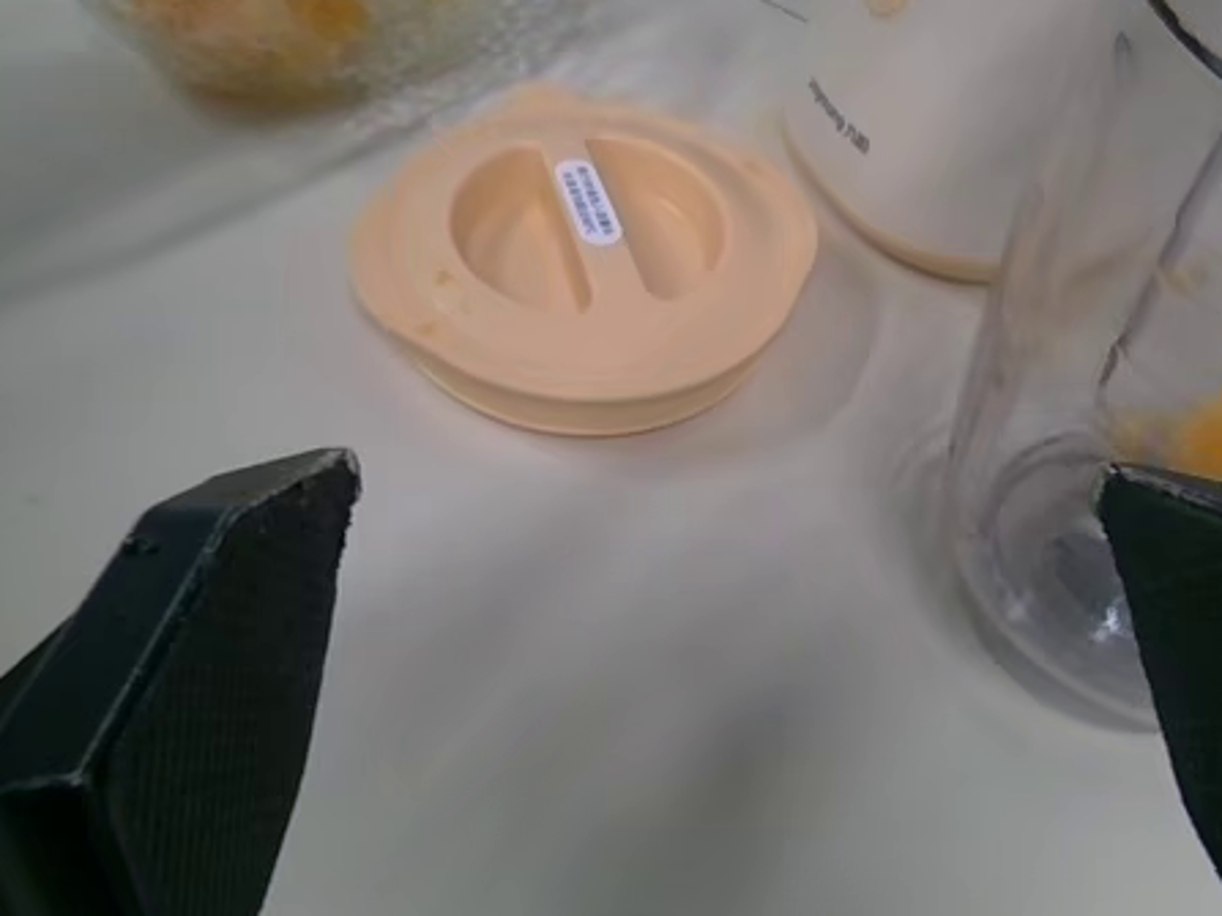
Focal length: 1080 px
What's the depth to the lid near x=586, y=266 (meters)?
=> roughly 0.309 meters
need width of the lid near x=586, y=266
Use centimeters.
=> roughly 12.2 centimeters
